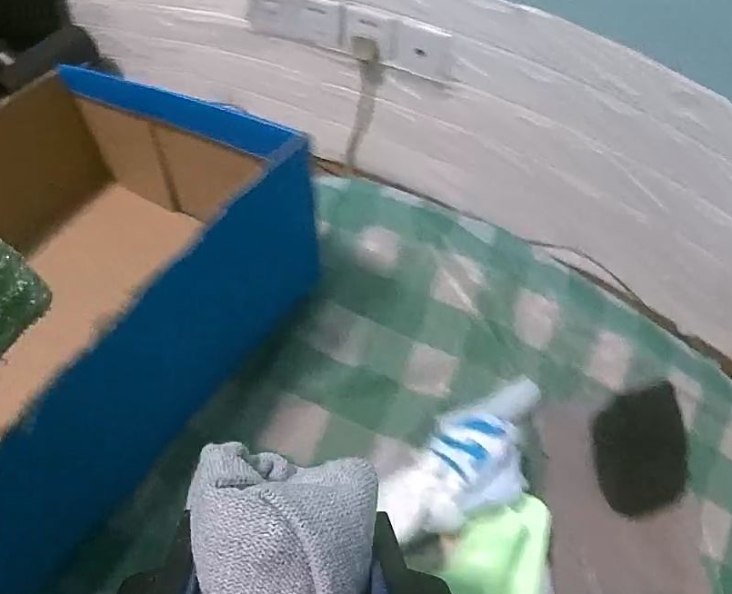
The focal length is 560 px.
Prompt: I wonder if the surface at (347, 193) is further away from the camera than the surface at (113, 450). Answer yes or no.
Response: Yes.

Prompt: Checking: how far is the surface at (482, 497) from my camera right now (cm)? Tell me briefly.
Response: The distance from the camera to the surface at (482, 497) is 25.9 centimetres.

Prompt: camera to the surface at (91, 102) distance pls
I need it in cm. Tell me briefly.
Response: The distance from the camera to the surface at (91, 102) is 35.0 centimetres.

